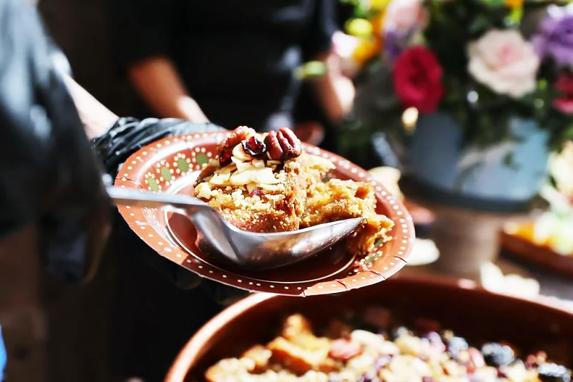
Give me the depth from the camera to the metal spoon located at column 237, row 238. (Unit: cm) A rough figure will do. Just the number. 41
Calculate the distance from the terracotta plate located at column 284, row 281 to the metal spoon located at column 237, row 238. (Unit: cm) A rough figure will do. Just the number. 4
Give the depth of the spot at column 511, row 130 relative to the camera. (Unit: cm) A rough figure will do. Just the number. 74
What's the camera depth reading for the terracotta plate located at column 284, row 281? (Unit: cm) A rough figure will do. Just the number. 43
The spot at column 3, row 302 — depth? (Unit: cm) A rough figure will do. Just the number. 90
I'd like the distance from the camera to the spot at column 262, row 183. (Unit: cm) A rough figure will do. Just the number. 46
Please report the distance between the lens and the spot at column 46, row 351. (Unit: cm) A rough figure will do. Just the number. 100
